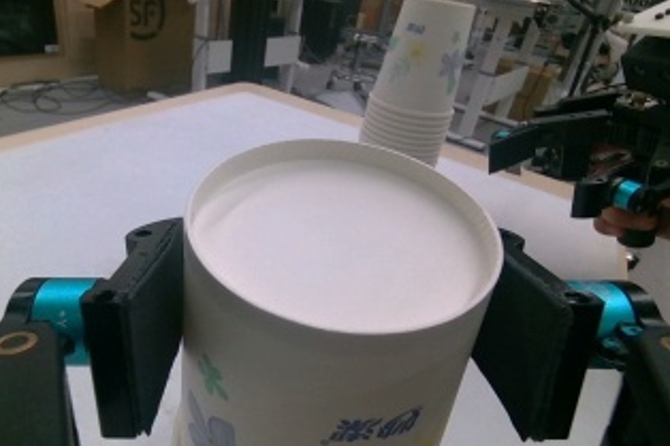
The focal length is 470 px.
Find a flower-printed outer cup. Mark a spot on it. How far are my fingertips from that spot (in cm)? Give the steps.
Where the fingertips would meet: at (316, 277), depth ~ 11.4 cm
Flower-printed outer cup: at (417, 82), depth ~ 35.5 cm
Ahead = object depth - fingertip depth = 35.5 - 11.4 = 24.1 cm
Right of the fingertips ~ 9.8 cm
Down from the fingertips ~ -13.4 cm
Total distance = sqrt(ahead**2 + right**2 + down**2) = sqrt(24.1**2 + 9.8**2 + (-13.4)**2) = 29.3 cm
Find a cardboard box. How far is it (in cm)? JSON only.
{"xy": [144, 18], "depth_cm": 232.8}
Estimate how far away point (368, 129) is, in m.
0.395
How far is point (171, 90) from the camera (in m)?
2.627
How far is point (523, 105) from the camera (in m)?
3.125
